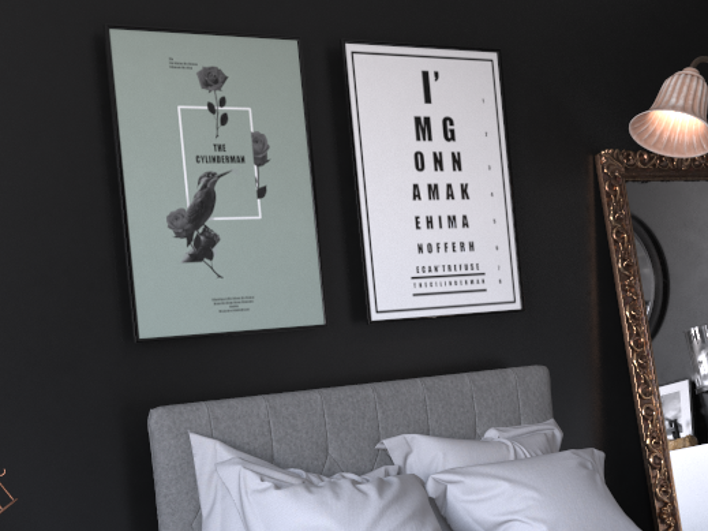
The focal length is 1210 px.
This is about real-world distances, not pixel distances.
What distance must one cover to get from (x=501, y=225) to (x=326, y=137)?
0.86 m

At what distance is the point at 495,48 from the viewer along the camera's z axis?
5.19 meters

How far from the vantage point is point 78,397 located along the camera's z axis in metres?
3.93

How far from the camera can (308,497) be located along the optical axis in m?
3.72

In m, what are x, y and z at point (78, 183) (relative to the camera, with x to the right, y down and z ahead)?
(-0.92, -0.28, 4.03)

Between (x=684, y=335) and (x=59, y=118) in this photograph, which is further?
(x=684, y=335)

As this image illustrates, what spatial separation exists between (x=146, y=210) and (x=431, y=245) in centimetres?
123

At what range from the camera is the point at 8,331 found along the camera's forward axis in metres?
3.82

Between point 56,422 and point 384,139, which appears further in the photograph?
point 384,139

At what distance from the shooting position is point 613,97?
5.56 m

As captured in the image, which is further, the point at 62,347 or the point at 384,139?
the point at 384,139

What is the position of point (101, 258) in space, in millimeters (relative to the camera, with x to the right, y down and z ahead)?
(-850, -25, 4040)

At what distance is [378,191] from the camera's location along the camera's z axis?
469 centimetres

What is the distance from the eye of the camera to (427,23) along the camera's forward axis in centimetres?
499

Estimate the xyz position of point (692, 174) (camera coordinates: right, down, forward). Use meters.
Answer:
(1.52, -0.40, 5.72)

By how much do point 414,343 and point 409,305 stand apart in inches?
6.4

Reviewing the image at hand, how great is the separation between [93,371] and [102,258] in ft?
1.26

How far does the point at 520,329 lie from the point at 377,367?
0.75m

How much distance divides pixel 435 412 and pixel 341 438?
0.44 metres

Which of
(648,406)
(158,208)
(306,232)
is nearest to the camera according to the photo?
(158,208)

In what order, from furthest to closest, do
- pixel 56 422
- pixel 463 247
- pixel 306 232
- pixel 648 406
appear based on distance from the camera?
pixel 648 406 → pixel 463 247 → pixel 306 232 → pixel 56 422

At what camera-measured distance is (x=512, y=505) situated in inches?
160

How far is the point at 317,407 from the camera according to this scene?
428cm
